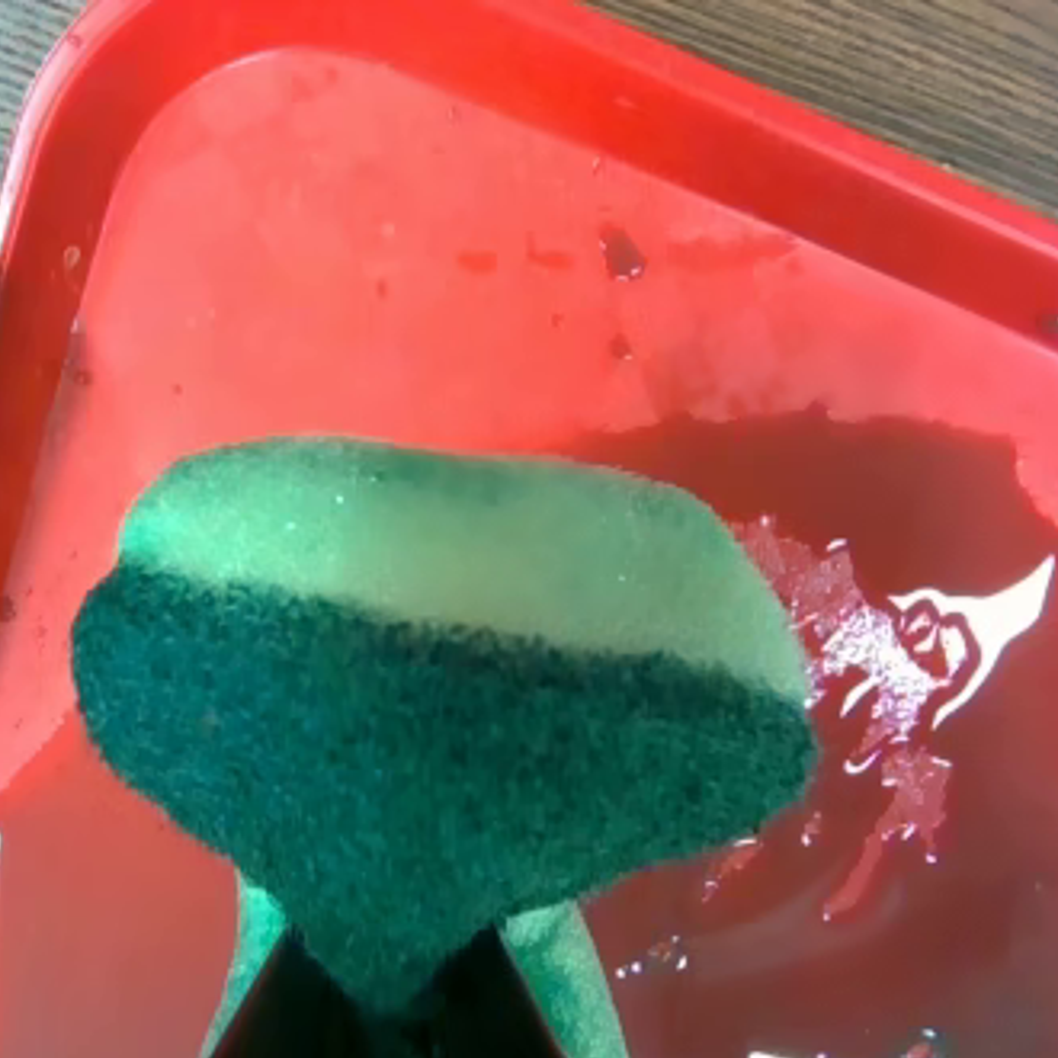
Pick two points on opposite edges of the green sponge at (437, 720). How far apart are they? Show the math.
Real size: about 4.3 cm
Edges: (364, 1012), (504, 455)
Size in the image = sqrt((504 - 364)^2 + (1012 - 455)^2) = 574 px
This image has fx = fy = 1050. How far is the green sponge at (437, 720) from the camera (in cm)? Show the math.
Distance = focal length * real size / size in the image = 1050 * 4.3 / 574 = 7.9 cm
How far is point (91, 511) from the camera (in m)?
0.181
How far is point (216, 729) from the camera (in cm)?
7.4
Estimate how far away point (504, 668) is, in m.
0.071
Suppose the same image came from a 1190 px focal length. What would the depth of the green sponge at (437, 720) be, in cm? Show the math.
Distance = focal length * real size / size in the image = 1190 * 4.3 / 574 = 8.9 cm
